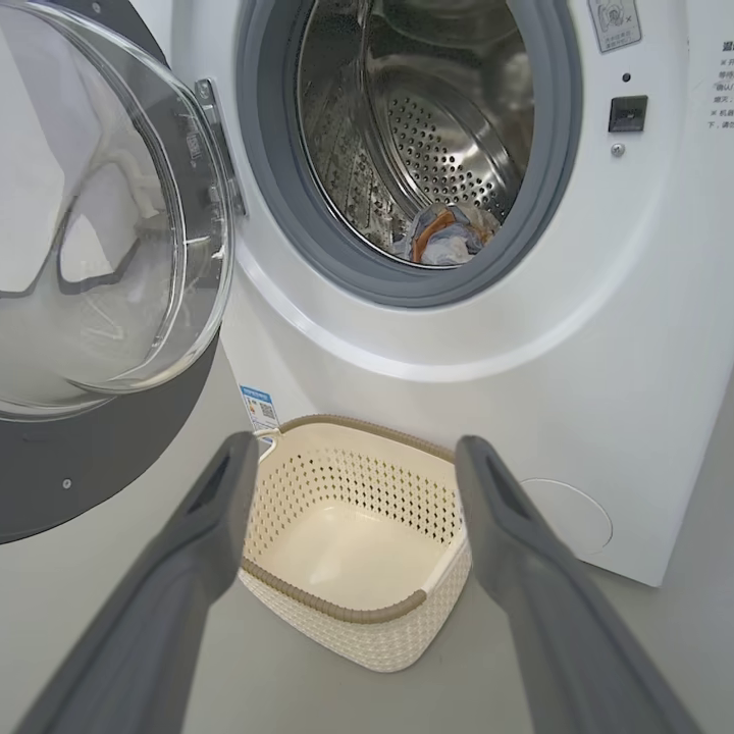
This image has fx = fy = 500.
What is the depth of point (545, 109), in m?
0.335
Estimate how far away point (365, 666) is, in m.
0.451
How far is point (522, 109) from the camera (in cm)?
63.8
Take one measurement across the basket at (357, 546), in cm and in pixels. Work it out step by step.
Real size ≈ 24.3 cm
Endpoints: (344, 655), (373, 425)
Size in the image = √((373 - 344)² + (655 - 425)²) = 232 px
